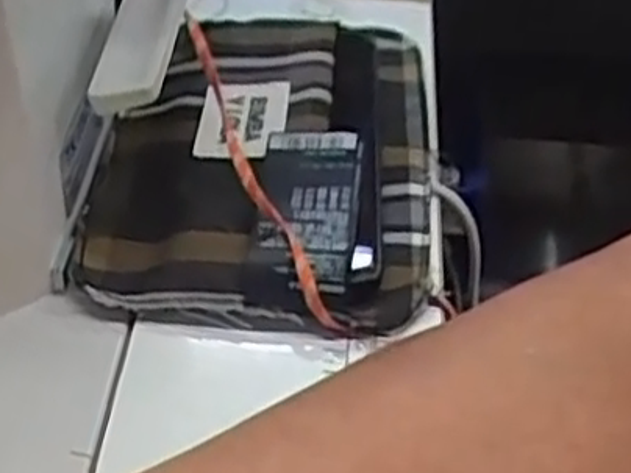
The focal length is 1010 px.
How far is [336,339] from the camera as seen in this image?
343 millimetres

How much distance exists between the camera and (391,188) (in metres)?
0.399

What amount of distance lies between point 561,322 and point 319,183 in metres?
0.124

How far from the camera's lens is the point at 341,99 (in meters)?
0.416

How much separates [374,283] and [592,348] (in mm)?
102

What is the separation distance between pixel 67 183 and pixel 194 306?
0.210 feet

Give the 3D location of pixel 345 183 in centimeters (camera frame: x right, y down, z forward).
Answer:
(1.1, -1.9, 37.6)

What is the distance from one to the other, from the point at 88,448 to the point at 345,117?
174 mm

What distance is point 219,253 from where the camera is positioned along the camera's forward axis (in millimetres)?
354

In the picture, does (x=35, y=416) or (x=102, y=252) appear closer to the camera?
(x=35, y=416)

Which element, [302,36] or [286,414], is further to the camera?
[302,36]

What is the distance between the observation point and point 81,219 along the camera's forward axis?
0.370m

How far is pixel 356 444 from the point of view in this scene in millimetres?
239

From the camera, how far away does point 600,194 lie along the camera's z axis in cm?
120.6

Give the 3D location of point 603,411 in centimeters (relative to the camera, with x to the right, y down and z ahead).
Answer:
(7.3, 4.5, 26.2)

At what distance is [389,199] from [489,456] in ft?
0.539

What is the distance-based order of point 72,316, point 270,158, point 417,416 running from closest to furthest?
point 417,416 < point 72,316 < point 270,158

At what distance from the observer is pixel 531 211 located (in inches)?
45.28

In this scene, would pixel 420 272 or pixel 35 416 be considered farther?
pixel 420 272

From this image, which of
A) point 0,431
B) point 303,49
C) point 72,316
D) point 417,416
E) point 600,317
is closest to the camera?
point 417,416

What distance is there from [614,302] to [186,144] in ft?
0.619

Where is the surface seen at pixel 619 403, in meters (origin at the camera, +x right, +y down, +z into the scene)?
(0.078, 0.043, 0.264)

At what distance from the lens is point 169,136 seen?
1.342ft
